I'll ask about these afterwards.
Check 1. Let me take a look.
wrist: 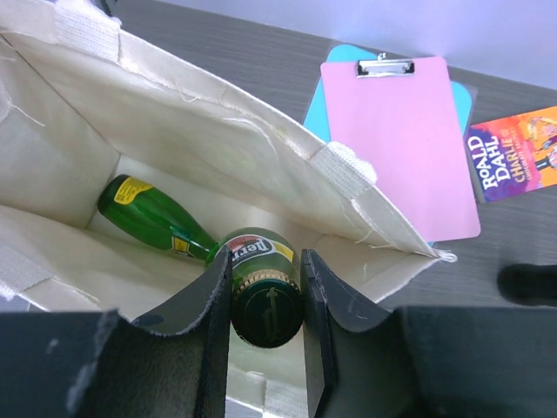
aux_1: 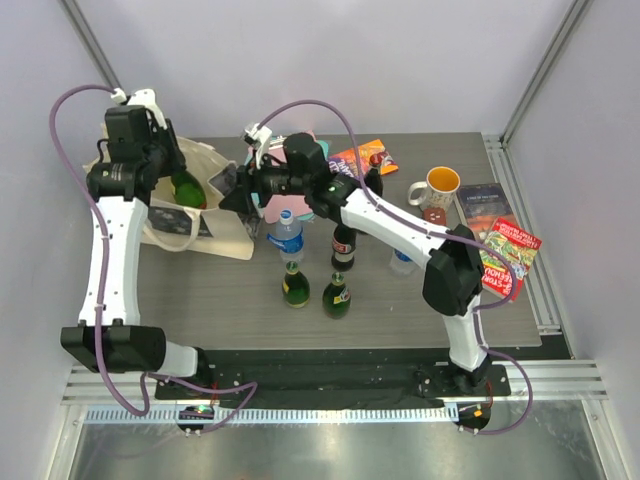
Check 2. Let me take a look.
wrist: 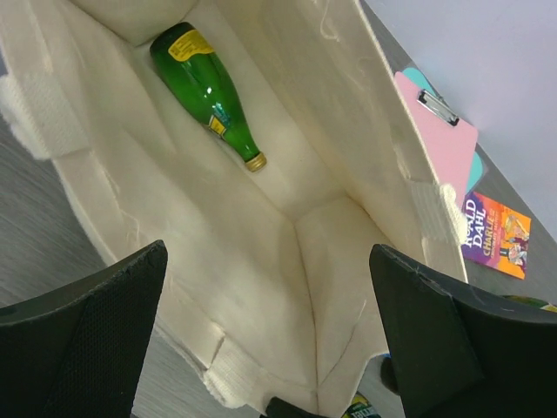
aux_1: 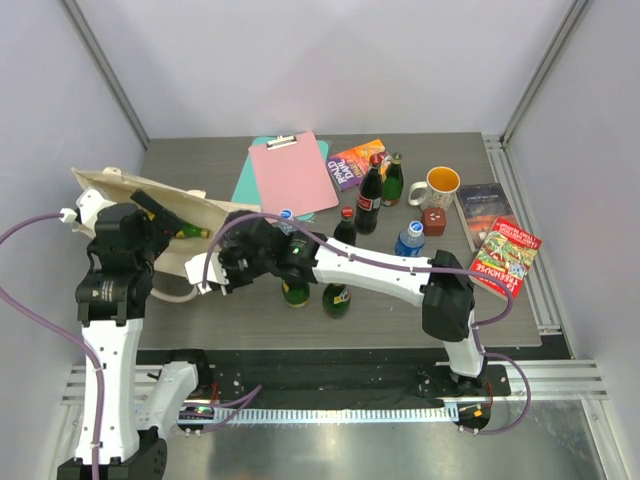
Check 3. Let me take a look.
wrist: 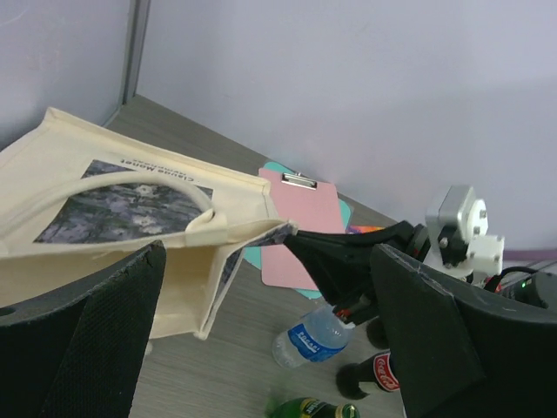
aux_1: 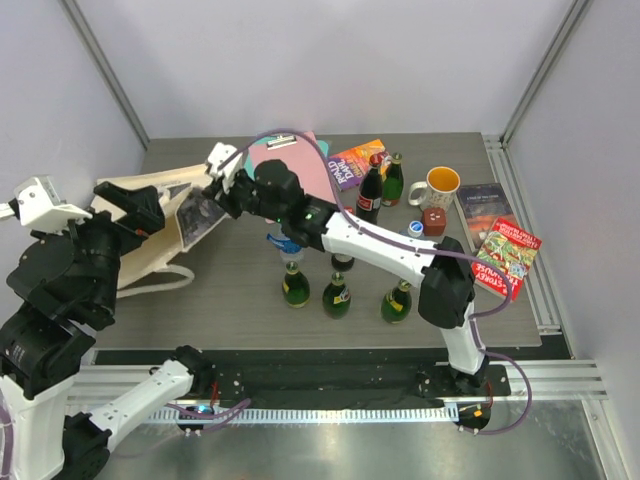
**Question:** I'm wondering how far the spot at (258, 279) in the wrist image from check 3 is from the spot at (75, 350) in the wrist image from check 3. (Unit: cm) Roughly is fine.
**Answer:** 60

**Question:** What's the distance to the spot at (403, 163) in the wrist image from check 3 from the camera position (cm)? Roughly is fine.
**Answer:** 82

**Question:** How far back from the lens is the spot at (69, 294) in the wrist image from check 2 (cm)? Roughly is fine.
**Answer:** 9

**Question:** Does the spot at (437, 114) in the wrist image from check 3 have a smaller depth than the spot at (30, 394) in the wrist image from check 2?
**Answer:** No.

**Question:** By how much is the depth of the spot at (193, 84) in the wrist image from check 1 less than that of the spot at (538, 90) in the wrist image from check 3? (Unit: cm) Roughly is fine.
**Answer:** 42

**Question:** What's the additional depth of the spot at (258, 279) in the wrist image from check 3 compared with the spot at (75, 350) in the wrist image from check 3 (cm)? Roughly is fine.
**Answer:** 59

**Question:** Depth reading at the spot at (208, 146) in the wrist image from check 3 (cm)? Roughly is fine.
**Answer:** 81

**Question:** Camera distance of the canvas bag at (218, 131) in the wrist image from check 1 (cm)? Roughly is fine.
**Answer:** 28

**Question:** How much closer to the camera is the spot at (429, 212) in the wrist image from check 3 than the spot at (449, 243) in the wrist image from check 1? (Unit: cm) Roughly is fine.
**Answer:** 31

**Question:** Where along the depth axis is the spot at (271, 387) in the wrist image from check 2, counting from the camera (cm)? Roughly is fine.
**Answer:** 23

